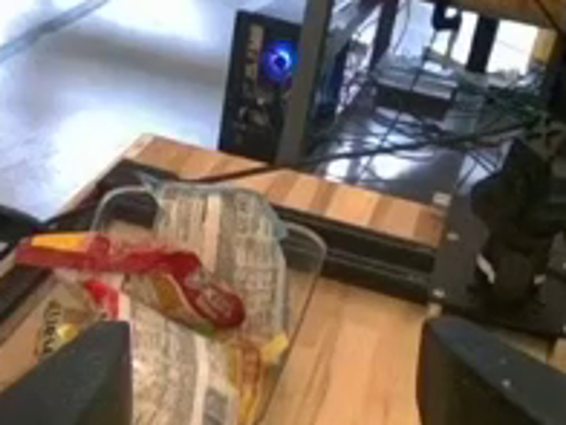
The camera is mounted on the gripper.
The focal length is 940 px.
1. does the point at column 350, row 70 sit further than 2 metres away from the lens
(yes/no)
yes
2. Tell me the distance from the viewpoint to the point at column 512, row 293. Answer in m. A rough figure will do. Just the number.
0.8
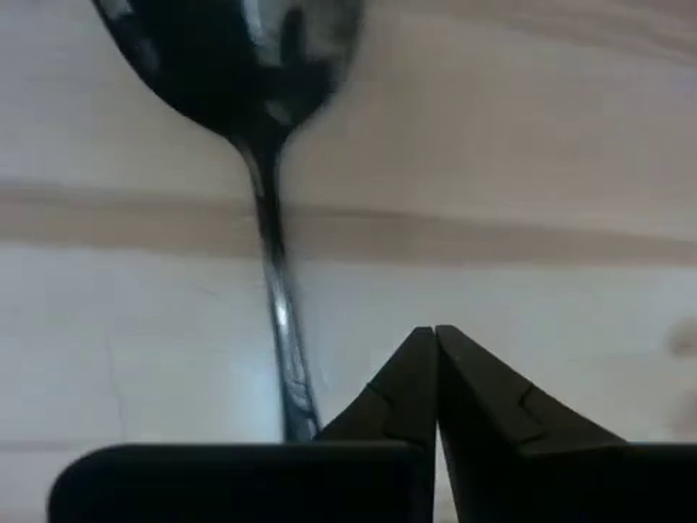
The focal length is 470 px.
3. does the point at column 219, row 285 sit further than 0.2 metres away from the lens
(yes/no)
no
4. Tell me the distance from the viewpoint to the spoon seen at column 262, row 87. Answer in m. A rough figure will do. Just the number.
0.1
